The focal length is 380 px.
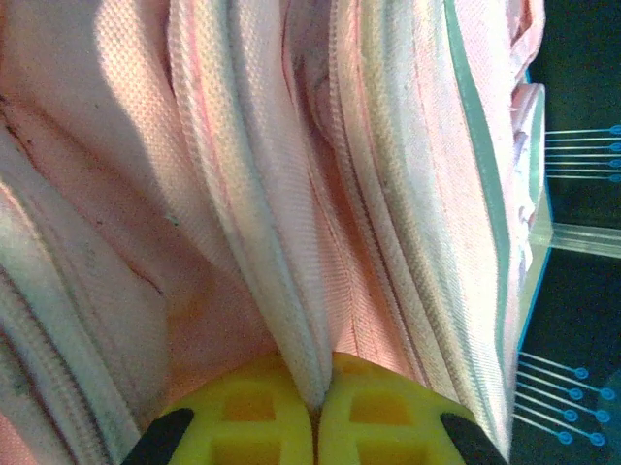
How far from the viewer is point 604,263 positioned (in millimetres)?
716

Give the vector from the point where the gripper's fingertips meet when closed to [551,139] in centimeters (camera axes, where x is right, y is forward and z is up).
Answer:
(37.9, 49.7, 18.1)

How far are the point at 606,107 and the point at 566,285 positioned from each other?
0.369 meters

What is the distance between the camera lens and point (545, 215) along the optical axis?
0.672 metres

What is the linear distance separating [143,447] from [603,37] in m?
0.584

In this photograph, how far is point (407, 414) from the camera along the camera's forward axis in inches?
2.51

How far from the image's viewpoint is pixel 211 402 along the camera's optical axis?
65 mm

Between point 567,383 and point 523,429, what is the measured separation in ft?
0.364

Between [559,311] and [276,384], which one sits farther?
[559,311]

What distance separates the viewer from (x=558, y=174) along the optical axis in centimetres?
64.9

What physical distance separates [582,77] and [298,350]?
58.9 centimetres

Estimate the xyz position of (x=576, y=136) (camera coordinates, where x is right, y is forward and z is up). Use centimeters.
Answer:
(40.2, 56.4, 14.5)

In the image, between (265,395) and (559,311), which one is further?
(559,311)

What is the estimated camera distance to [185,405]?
65 mm

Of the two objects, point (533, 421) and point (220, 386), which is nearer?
point (220, 386)

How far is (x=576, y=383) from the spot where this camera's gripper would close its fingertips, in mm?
748

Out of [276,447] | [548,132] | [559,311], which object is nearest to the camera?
[276,447]

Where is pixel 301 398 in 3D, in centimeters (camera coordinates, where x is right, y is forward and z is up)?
(-0.2, 6.5, -2.9)

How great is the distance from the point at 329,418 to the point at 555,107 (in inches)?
24.77

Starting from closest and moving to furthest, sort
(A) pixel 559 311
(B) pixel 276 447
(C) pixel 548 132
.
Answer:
(B) pixel 276 447 → (C) pixel 548 132 → (A) pixel 559 311

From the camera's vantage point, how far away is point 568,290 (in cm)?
72.5

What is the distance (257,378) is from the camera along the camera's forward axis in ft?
0.243

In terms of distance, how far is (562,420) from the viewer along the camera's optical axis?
2.052 feet

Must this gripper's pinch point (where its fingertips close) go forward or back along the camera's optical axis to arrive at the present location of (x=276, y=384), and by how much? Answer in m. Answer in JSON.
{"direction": "back", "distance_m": 0.023}

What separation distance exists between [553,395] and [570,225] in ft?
1.086

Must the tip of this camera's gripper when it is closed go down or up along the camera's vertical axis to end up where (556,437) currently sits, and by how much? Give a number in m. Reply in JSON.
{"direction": "down", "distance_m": 0.306}

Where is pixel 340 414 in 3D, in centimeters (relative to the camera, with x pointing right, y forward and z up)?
(0.5, 6.2, -3.0)
